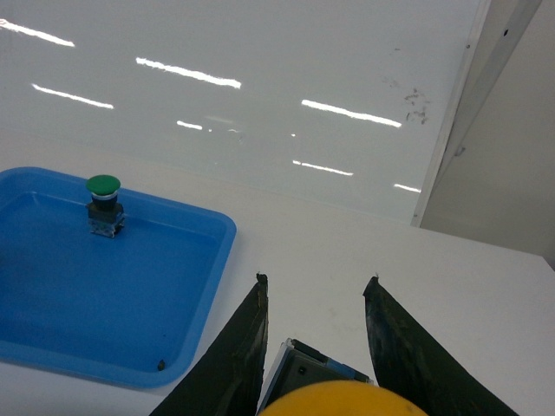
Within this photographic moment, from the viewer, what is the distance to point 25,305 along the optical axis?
1.164 feet

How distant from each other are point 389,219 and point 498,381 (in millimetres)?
329

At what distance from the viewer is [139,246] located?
451 mm

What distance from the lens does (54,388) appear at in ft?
0.99

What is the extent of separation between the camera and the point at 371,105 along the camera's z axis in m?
0.63

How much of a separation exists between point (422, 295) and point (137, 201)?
1.428ft

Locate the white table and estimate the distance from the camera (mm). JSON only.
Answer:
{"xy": [347, 243], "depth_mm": 574}

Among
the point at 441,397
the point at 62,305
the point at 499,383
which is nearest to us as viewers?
the point at 441,397

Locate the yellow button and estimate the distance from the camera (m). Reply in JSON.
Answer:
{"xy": [347, 399], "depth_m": 0.061}

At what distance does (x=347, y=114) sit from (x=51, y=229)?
0.50 m

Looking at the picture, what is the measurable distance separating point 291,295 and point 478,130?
20.04 inches

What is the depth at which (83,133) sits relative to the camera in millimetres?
628

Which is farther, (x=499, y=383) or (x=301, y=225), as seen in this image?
(x=301, y=225)

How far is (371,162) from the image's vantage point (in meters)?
0.65

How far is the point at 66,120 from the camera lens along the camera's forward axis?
62.2cm

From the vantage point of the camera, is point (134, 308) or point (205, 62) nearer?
point (134, 308)

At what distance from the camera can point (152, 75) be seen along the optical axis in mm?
604

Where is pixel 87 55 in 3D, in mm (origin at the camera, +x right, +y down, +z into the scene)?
(-336, -278, 594)

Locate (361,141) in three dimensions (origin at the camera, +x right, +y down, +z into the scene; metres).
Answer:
(0.146, -0.138, 0.644)
